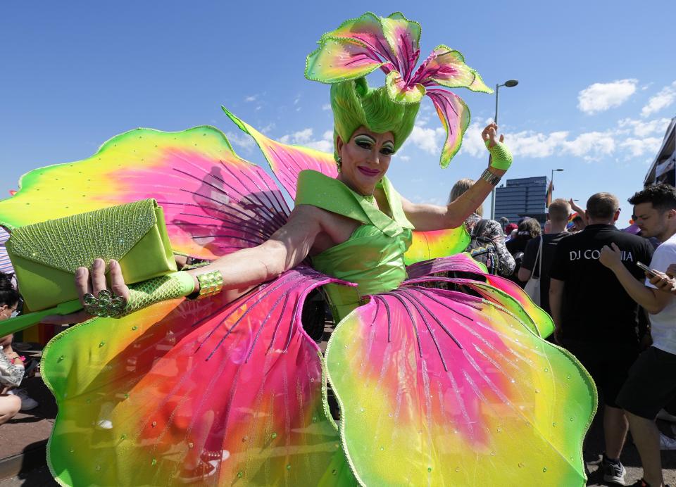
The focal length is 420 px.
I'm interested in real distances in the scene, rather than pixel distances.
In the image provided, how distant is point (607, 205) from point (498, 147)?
3.84ft

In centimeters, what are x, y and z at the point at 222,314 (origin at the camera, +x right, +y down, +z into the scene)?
(-34, 21, 121)

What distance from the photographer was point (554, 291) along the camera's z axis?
9.11 feet

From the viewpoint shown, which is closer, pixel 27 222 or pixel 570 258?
pixel 27 222

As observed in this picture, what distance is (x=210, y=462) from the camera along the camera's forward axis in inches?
39.2

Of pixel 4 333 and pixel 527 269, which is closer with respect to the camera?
pixel 4 333

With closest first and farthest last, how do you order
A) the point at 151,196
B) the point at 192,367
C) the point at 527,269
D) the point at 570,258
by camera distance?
the point at 192,367 → the point at 151,196 → the point at 570,258 → the point at 527,269

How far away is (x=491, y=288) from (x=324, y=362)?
76cm

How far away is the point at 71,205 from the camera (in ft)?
4.41

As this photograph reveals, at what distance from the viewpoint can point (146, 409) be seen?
1.06 m

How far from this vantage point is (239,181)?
1732 millimetres

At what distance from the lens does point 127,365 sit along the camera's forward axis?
3.67 ft

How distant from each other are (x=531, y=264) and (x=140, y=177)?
11.1ft

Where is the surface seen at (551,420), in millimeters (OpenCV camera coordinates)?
(555, 462, 1087)

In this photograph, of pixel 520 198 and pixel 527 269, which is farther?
pixel 520 198

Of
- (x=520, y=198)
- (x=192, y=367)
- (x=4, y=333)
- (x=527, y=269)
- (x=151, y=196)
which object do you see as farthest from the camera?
(x=520, y=198)

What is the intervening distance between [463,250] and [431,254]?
29 centimetres

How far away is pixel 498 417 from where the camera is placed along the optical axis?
1.07 m

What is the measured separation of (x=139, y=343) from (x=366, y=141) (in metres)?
1.01

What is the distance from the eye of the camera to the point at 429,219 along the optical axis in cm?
206

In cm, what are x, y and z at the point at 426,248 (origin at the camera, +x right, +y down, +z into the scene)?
(47, 2, 221)

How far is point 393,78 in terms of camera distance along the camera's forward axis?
1.42m

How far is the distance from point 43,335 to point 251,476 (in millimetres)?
1771
